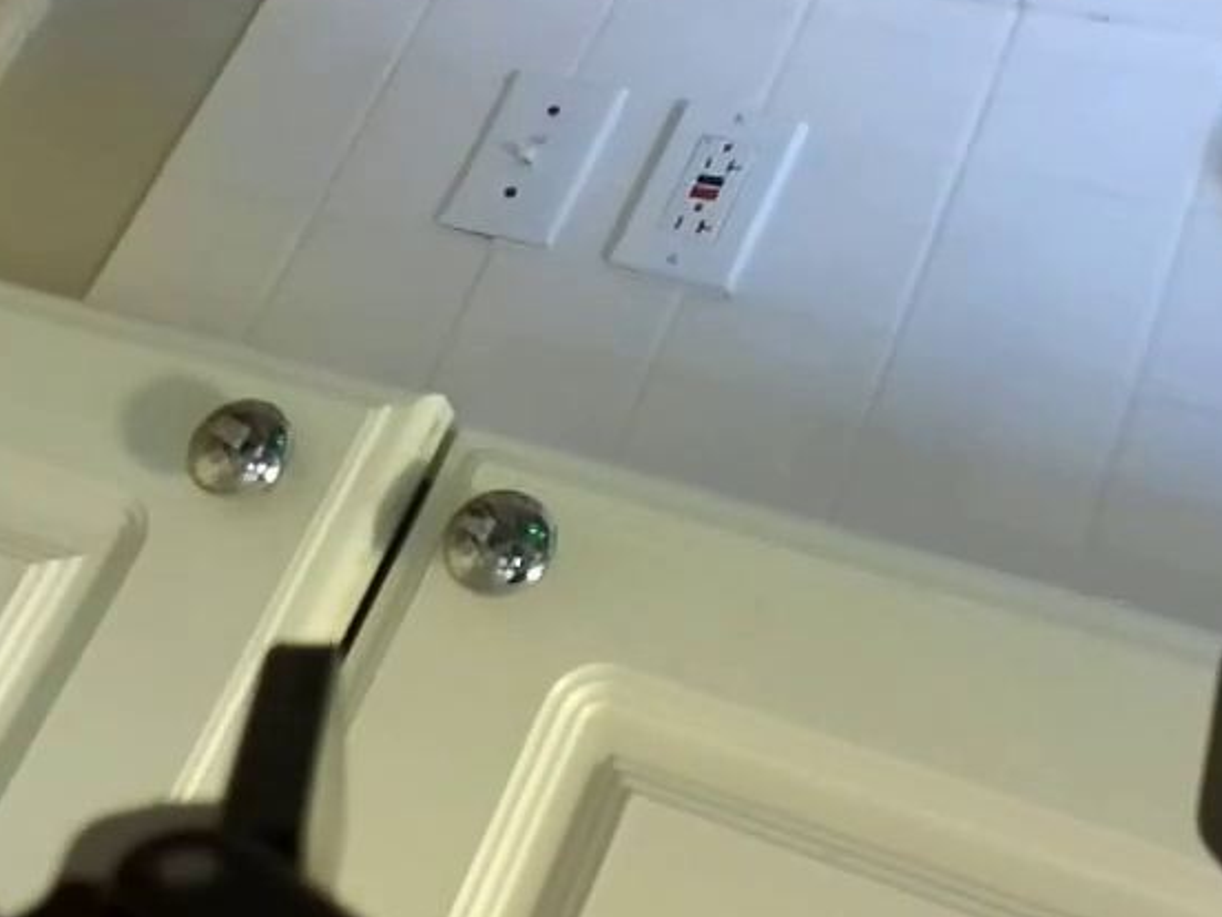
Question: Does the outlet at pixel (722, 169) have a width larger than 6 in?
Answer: no

